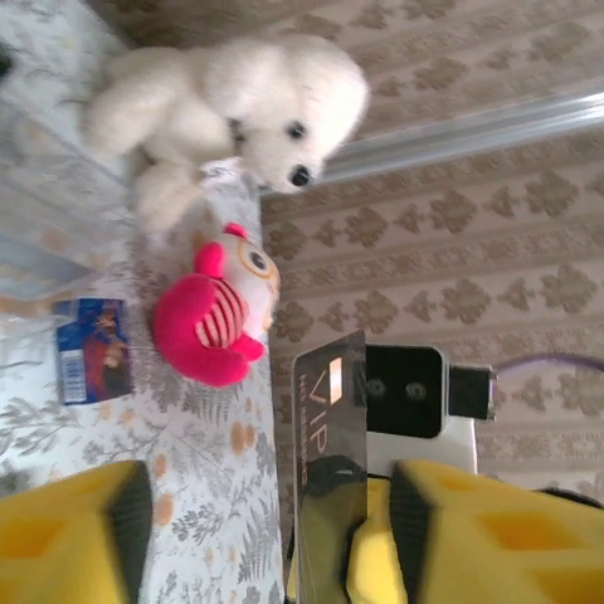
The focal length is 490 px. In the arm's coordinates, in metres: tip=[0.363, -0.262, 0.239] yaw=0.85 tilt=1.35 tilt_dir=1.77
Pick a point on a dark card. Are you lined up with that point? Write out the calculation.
Dark card: pixel (331, 441)
Spot straight below the gripper: left of the image
Error right in the image ≈ 0.034 m
Error up in the image ≈ 0.013 m
Image right, in the arm's axes = (cos(yaw), sin(yaw)) = (cos(0.85), sin(0.85)) = (0.660, 0.751)
Image up, in the arm's axes = (-sin(yaw), cos(yaw)) = (-0.751, 0.660)
Move = error right · image right + error up · image up = 0.034 · (0.660, 0.751) + 0.013 · (-0.751, 0.660) = (0.013, 0.034) m
Target = tip + move = (0.363, -0.262) + (0.013, 0.034) = (0.376, -0.228) m
Length of the move = √(0.013² + 0.034²) = 0.036 m
Lined up (within 0.02 m)? 0.036 ≥ 0.02, so no
